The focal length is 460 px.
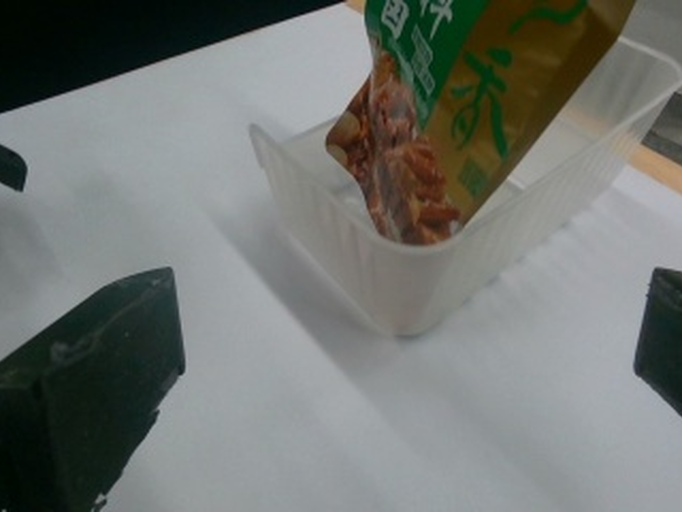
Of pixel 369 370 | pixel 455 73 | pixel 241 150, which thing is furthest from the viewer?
pixel 241 150

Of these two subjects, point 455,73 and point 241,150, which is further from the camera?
point 241,150

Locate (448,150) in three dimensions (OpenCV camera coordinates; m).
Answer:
(0.046, -0.045, 0.194)

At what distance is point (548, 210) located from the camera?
25.2cm

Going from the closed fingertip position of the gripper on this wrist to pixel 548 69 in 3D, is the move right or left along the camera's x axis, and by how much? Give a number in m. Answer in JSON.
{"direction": "right", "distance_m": 0.050}

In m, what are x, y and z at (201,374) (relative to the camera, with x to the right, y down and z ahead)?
(-0.074, 0.063, 0.249)

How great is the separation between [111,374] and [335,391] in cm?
18.2

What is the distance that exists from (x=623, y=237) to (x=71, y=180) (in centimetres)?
39.1

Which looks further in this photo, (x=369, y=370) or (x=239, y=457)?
(x=369, y=370)

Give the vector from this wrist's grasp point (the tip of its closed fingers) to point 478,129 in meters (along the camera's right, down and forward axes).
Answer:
(0.038, -0.058, 0.065)

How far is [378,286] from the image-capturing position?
0.719 feet

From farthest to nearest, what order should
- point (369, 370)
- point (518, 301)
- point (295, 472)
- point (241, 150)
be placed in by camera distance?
point (241, 150) > point (518, 301) > point (369, 370) > point (295, 472)

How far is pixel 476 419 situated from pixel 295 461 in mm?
91

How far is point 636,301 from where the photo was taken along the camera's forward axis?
26.5 centimetres

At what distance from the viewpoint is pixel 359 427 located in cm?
22.8

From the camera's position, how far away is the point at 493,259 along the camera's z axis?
0.801 feet

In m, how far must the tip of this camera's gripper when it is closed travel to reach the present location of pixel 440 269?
0.087

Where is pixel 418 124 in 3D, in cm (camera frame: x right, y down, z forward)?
(3.6, -6.0, 21.2)

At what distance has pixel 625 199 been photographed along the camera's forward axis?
0.317 metres

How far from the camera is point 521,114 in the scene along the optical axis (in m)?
0.155

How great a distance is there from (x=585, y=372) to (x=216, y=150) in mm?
296

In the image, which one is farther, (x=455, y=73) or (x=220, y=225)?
(x=220, y=225)

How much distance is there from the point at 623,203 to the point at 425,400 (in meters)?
0.207

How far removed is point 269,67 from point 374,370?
1.049 feet

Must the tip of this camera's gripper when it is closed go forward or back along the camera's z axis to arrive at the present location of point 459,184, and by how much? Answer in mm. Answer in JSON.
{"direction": "forward", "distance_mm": 83}

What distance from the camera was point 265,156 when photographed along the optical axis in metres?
0.247

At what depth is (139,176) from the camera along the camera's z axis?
350mm
